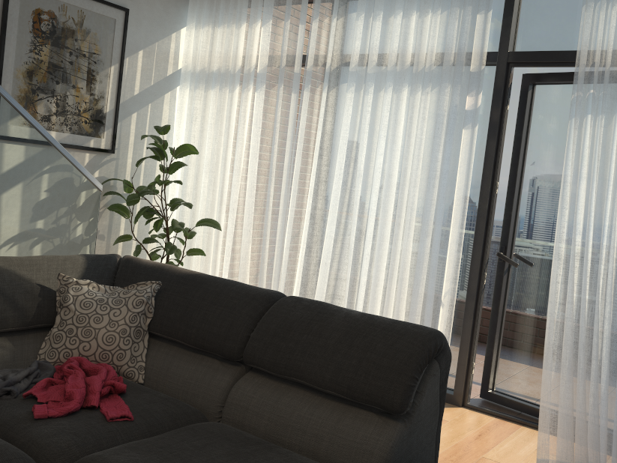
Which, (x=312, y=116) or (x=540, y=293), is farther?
(x=312, y=116)

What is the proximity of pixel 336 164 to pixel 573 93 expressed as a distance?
4.70 feet

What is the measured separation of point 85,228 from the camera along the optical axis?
312cm

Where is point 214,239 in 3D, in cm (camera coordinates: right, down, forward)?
(-68, 6, 476)

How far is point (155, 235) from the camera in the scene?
470 centimetres

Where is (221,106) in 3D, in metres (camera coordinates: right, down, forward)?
(-0.61, -0.88, 4.64)

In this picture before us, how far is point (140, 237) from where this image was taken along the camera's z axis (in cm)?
489

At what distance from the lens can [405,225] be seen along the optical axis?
382 centimetres

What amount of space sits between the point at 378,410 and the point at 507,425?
1857mm

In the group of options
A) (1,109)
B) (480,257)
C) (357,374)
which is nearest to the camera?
(357,374)

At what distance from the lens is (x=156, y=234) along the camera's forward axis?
15.5ft

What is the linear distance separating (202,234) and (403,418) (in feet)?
9.73

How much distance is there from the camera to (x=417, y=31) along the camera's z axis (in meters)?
3.77

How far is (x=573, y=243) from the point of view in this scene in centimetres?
315

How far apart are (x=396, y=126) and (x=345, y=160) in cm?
39

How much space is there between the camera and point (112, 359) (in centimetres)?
248

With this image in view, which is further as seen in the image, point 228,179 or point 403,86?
point 228,179

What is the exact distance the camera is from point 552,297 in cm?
318

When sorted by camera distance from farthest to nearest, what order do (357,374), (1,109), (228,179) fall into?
(228,179), (1,109), (357,374)

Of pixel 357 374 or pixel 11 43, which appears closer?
pixel 357 374

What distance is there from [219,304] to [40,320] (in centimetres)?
67

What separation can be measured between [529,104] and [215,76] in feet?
7.01

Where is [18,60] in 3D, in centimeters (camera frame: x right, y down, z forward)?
(-172, -101, 392)
